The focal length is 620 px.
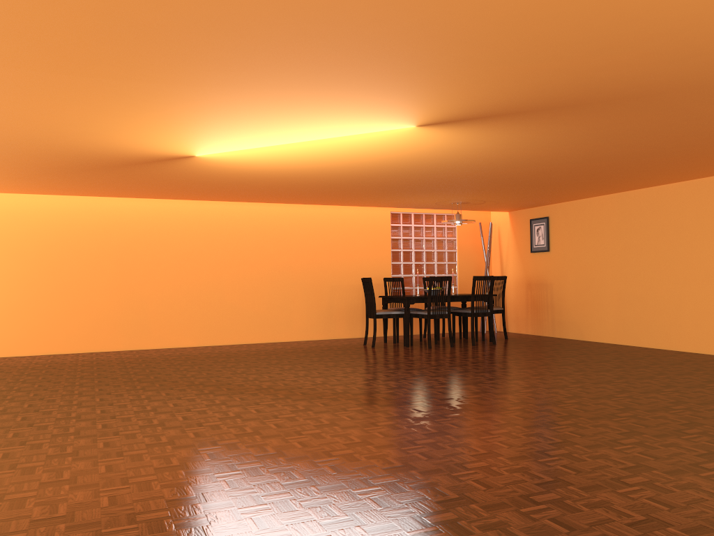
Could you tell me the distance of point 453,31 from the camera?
2379 mm

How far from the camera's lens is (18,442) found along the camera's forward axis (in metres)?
3.02

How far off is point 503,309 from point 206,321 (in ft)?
12.1

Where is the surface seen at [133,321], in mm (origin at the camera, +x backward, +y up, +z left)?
(-7184, -620, 2596)

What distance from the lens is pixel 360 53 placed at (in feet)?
8.52

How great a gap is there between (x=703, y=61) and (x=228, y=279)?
5.90m

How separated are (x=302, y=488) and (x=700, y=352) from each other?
205 inches

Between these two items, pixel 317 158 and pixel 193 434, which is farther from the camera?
pixel 317 158

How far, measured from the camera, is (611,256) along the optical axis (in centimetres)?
709

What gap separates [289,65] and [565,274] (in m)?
5.91

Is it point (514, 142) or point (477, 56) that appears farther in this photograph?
point (514, 142)

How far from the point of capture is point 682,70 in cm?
287

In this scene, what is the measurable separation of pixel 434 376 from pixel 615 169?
2498mm

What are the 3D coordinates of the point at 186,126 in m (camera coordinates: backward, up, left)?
(-3.76, 0.86, 1.04)

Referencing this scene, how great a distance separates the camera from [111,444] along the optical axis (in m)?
2.94

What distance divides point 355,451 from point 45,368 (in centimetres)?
408

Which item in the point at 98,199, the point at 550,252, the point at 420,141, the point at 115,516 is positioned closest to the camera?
the point at 115,516

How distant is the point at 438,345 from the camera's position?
281 inches

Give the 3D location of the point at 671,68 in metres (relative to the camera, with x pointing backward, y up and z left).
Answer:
(-2.85, 0.92, -1.45)

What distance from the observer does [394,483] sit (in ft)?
7.60

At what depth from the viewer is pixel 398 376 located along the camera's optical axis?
4.90 meters

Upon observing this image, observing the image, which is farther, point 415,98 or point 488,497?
point 415,98

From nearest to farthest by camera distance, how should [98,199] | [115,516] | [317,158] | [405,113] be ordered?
[115,516] < [405,113] < [317,158] < [98,199]
